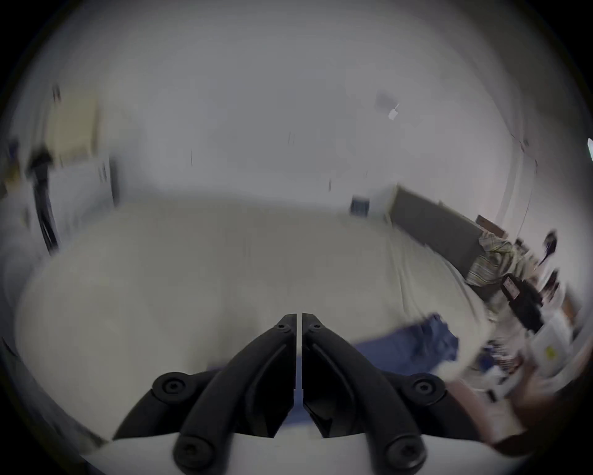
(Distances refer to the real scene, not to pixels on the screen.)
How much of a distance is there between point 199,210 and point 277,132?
67.3 cm

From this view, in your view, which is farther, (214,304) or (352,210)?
(352,210)

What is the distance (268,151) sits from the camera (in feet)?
3.329

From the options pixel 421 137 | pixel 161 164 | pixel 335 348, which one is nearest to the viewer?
pixel 335 348

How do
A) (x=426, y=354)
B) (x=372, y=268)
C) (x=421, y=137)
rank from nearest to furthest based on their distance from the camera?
(x=426, y=354) < (x=372, y=268) < (x=421, y=137)

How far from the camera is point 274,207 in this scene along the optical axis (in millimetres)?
924

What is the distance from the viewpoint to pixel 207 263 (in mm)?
438

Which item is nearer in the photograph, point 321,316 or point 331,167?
point 321,316

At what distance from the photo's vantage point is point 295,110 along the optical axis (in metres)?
0.915

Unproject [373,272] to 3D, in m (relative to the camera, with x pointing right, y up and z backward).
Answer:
(0.275, -0.126, -0.588)

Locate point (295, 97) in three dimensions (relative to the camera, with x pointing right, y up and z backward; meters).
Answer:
(-0.010, 0.873, -0.868)

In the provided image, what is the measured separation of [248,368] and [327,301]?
0.411 metres

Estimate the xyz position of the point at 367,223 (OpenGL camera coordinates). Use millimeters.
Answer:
(439, 90, -1033)

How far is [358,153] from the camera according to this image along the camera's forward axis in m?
1.145

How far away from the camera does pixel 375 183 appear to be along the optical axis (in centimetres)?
130.7

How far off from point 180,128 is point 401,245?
147.6cm

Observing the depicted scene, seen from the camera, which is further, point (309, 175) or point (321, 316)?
point (309, 175)

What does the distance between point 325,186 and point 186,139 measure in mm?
998

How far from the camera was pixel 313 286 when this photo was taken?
47.1 centimetres

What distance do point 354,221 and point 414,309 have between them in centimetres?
63.1

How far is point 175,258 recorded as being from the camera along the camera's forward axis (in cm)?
41.0

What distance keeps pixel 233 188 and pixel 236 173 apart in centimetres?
9.6

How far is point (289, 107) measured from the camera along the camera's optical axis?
0.898 metres
